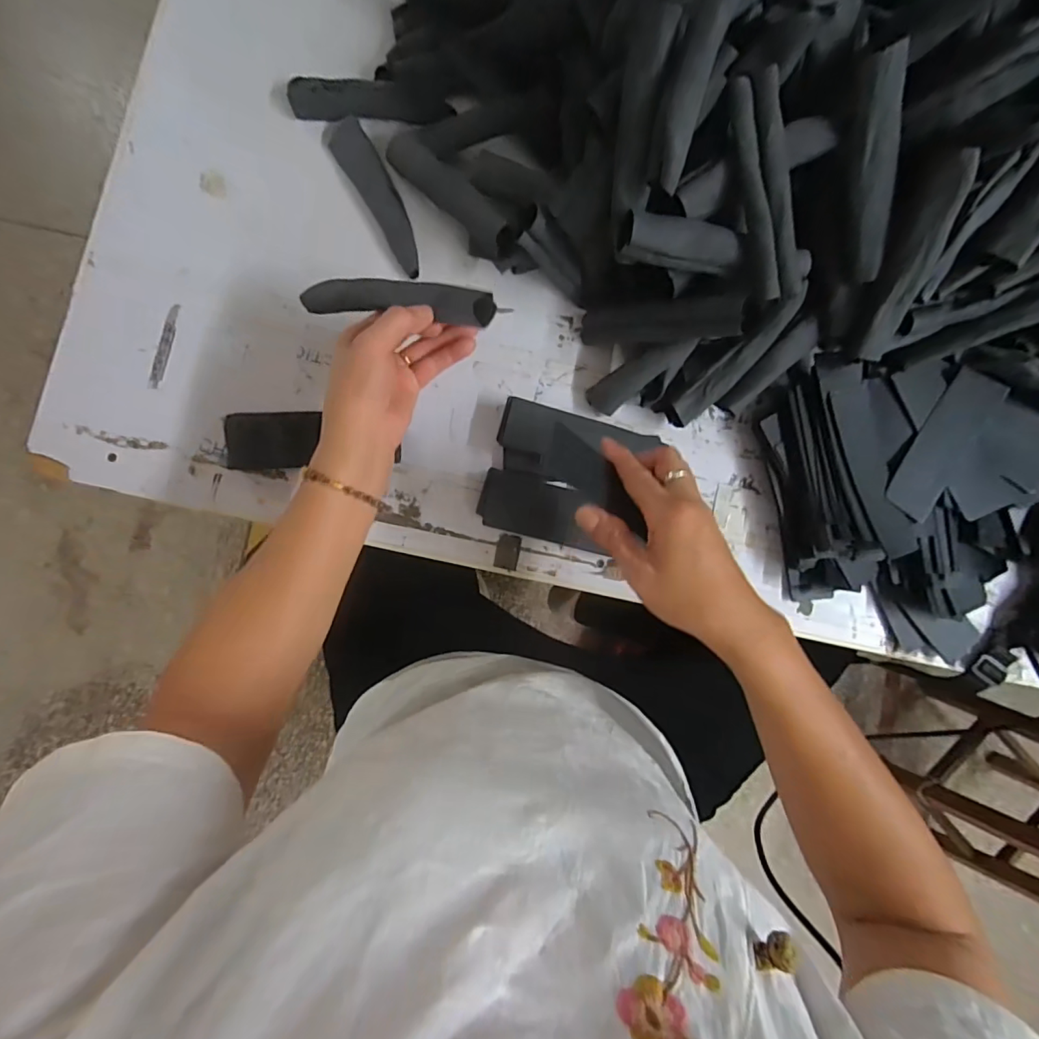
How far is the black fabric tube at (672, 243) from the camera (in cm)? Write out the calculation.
Edges: (619, 234), (741, 254)
Physical size ~ 9.4 cm
Size in the image = sqrt((741 - 619)**2 + (254 - 234)**2) = 124 px
Focal length ~ 510 px
Distance from the camera = focal length * physical size / size in the image = 510 * 9.4 / 124 = 38.7 cm
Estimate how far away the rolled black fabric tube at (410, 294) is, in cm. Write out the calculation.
Edges: (302, 292), (496, 309)
Physical size ~ 15.2 cm
Size in the image = sqrt((496 - 302)**2 + (309 - 292)**2) = 195 px
Distance from the camera = focal length * physical size / size in the image = 510 * 15.2 / 195 = 39.8 cm
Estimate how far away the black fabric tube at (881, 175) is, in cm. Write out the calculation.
Edges: (886, 48), (863, 282)
Physical size ~ 17.5 cm
Size in the image = sqrt((886 - 863)**2 + (282 - 48)**2) = 235 px
Distance from the camera = focal length * physical size / size in the image = 510 * 17.5 / 235 = 38.0 cm
